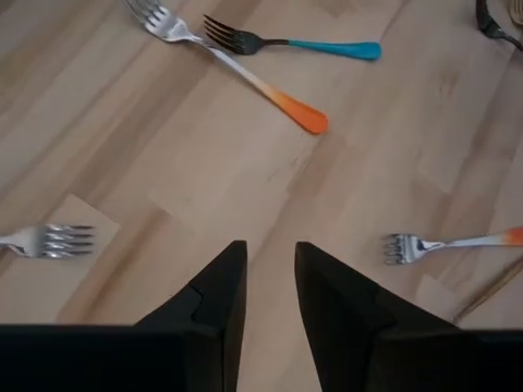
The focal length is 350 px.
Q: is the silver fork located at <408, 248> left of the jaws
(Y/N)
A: N
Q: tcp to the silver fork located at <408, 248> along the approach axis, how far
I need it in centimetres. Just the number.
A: 17.3
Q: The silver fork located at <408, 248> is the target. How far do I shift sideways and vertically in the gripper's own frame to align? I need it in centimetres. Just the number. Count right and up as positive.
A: (13.0, -8.8)
